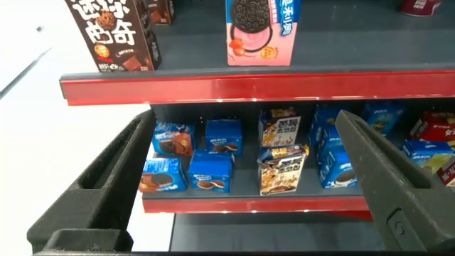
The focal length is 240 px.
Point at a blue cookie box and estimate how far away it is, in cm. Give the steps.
Pixel: (223, 130)
Edges: (205, 137), (241, 137)
Apparent span = 241 - 205 = 36 px
Real span: about 10.1 cm
Distance from the camera = focal length * real span / apparent span = 240 * 10.1 / 36 = 67.3 cm
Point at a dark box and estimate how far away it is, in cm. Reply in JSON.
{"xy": [112, 20], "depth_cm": 29.2}
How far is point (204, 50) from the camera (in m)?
0.385
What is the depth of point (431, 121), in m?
0.650
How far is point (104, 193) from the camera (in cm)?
7.7
